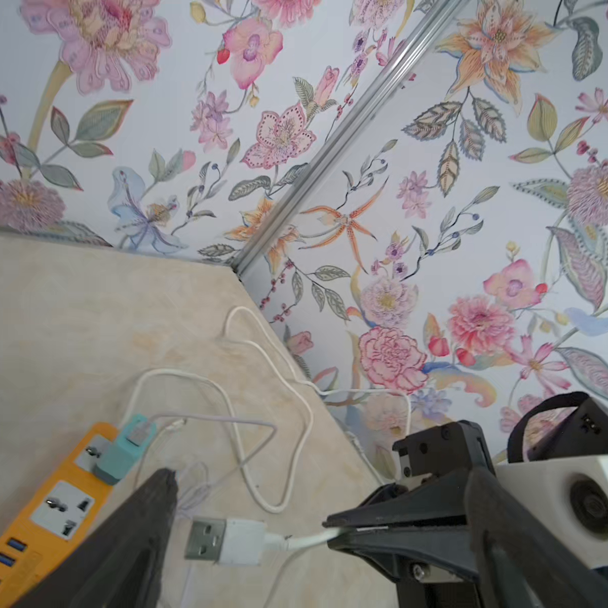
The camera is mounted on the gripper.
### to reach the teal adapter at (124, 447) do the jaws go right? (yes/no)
no

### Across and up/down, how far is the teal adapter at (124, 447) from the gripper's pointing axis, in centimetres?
Aligning the claw with the teal adapter at (124, 447) in the gripper's own frame takes 17.2 centimetres to the left and 15.5 centimetres down.

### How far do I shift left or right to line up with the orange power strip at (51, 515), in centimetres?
To line the gripper up with the orange power strip at (51, 515), it needs to move 21.3 centimetres to the left.

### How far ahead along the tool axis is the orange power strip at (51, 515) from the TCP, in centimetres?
The along-axis distance from the fingertips to the orange power strip at (51, 515) works out to 10.4 centimetres.

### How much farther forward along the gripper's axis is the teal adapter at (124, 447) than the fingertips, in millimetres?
The approach depth from the fingertips to the teal adapter at (124, 447) is about 147 millimetres.

